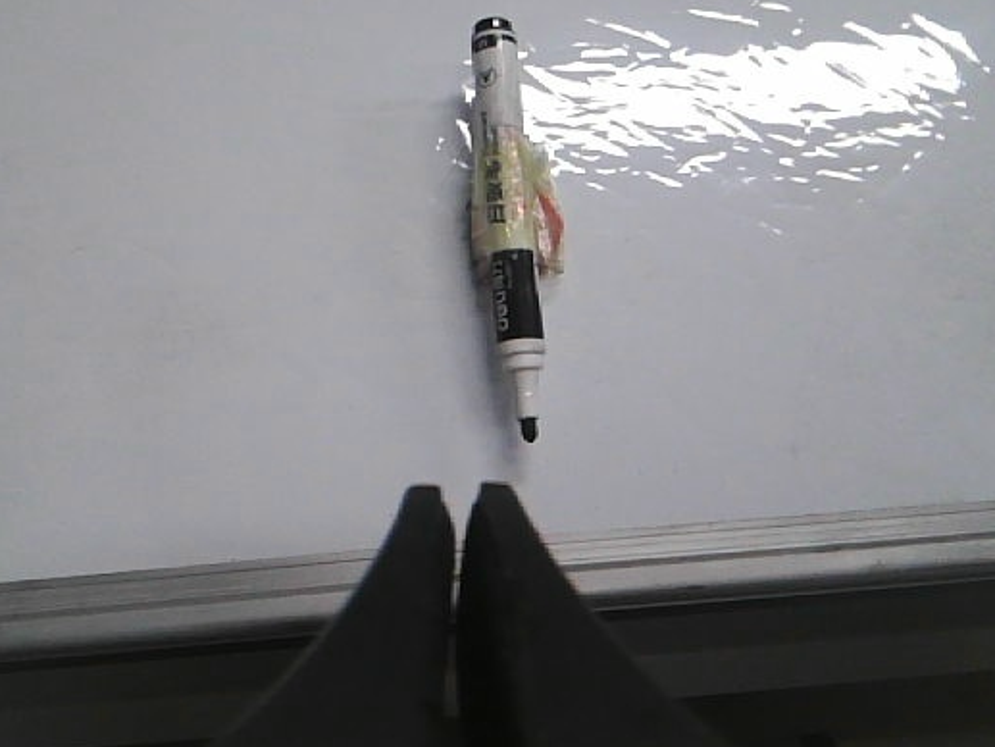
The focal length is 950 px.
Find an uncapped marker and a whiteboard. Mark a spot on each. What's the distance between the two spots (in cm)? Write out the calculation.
Uncapped marker: at (507, 235), depth ≈ 28.8 cm
Whiteboard: at (131, 243), depth ≈ 31.1 cm
Difference across the image ≈ 12.1 cm
Depth difference = 31.1 - 28.8 = 2.3 cm
Straight-line distance = √(difference across the image² + depth difference²) = √(12.1² + 2.3²) = 12.3 cm
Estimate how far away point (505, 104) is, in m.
0.299
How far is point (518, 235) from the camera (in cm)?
28.8
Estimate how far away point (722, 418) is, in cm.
29.6
